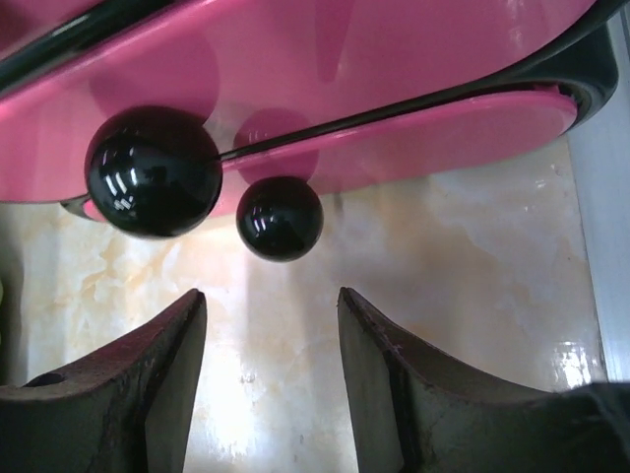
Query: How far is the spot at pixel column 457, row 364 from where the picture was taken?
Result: 3 inches
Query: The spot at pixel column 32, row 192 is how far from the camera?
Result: 5 inches
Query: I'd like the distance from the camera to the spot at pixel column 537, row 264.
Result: 6 inches
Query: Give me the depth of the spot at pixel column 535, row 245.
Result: 6 inches
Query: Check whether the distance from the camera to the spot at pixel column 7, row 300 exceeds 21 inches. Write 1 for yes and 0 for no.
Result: 0
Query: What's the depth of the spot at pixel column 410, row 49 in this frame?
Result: 3 inches
